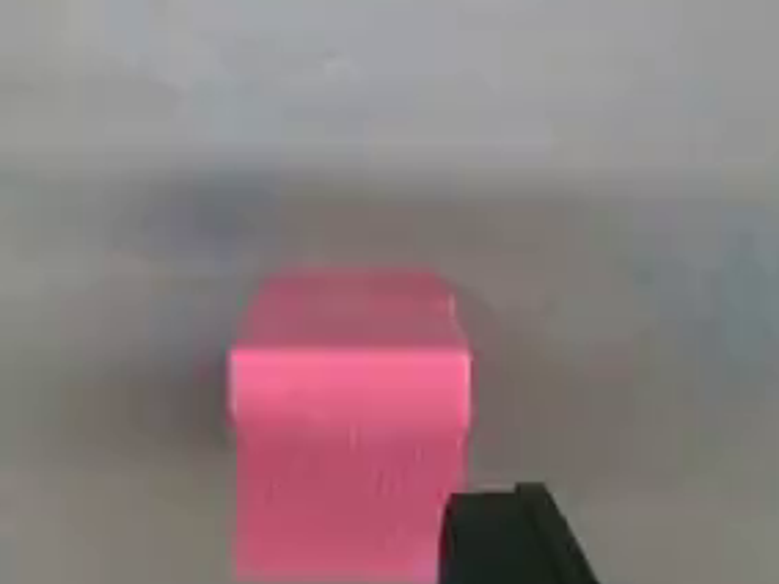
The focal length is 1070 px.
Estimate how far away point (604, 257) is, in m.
0.38
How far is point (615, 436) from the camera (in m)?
0.38
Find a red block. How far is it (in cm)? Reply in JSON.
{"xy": [350, 356], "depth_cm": 26.2}
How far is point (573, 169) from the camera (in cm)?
37.6
